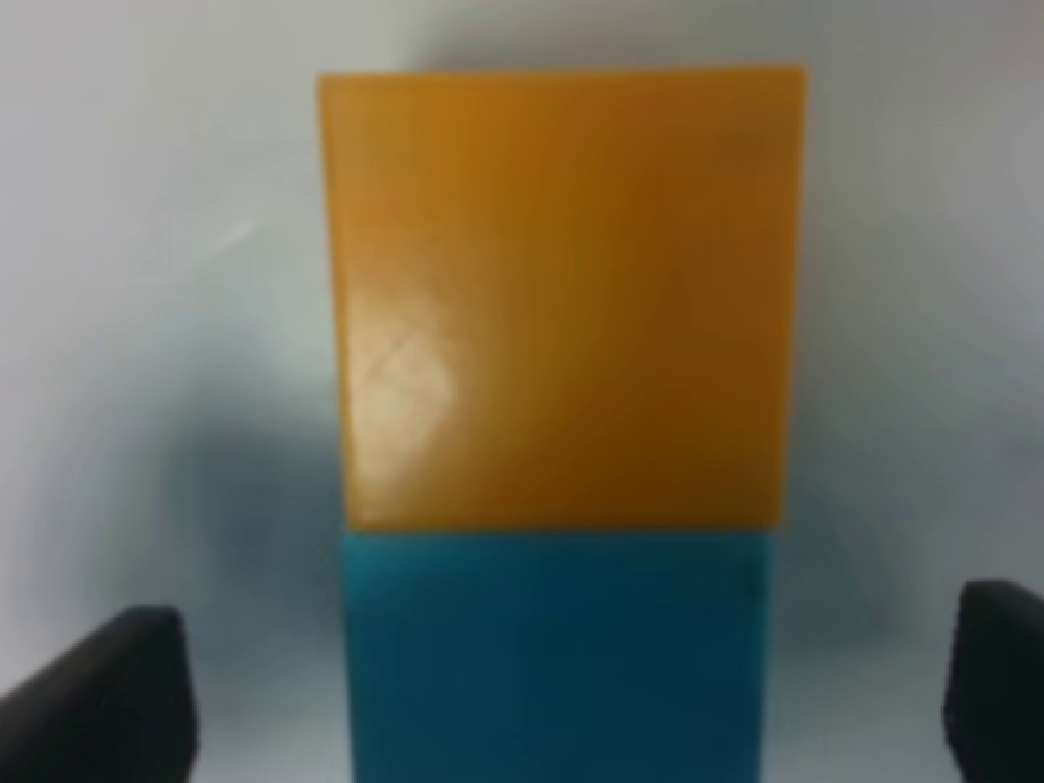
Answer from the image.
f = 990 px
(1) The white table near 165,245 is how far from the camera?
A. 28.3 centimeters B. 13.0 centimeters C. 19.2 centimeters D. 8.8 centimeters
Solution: B
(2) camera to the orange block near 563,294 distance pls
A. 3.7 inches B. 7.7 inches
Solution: A
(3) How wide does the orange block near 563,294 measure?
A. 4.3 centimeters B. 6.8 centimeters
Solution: A
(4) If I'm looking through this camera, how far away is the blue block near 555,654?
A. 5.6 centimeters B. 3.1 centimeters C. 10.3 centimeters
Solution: C
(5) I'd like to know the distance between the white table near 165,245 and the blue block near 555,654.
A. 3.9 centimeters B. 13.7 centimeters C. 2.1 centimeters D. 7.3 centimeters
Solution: D
